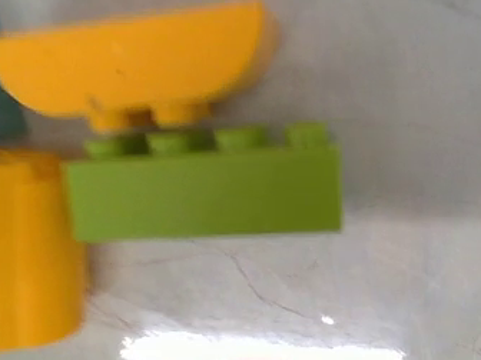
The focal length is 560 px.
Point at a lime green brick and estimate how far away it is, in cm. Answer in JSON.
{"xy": [166, 183], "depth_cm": 12.8}
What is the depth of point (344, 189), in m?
0.154
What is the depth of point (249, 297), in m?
0.165
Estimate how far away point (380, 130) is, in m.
0.148
